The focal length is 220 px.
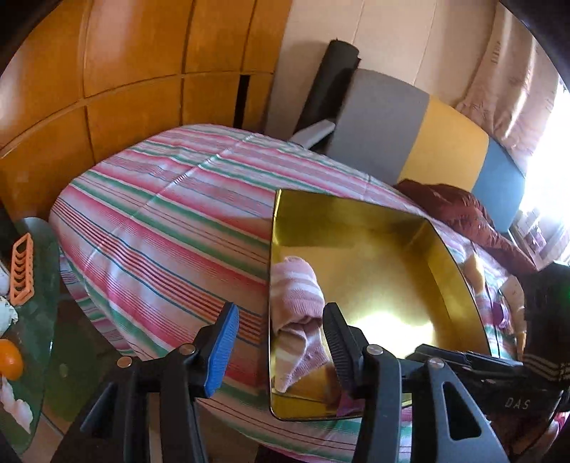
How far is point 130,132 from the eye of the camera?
491mm

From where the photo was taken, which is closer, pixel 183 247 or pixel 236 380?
pixel 236 380

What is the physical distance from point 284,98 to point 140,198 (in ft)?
4.04

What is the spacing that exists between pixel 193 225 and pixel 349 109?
93.7 cm

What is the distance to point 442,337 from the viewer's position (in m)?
0.22

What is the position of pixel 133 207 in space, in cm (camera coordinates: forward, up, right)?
(28.4, 6.5, -23.0)

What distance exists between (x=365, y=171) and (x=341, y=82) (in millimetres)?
486

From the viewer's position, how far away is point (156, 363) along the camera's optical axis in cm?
6.9

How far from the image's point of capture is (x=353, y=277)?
0.28m

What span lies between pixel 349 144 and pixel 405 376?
1.05 metres

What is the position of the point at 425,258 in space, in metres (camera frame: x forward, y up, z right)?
(0.319, -0.016, 0.250)

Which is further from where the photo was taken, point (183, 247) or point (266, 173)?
point (266, 173)

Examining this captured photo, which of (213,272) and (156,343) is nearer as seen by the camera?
(156,343)

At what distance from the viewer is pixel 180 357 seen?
0.07 m

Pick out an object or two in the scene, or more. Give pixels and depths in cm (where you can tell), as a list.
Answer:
- dark red garment (463, 210): 38.1 cm
- shiny gold tin tray (356, 203): 31.2 cm
- pink striped sock (296, 313): 17.0 cm
- glass side table (43, 356)

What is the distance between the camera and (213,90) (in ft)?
2.37

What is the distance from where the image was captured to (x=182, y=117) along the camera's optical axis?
666mm

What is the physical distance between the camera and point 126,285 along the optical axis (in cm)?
20.1
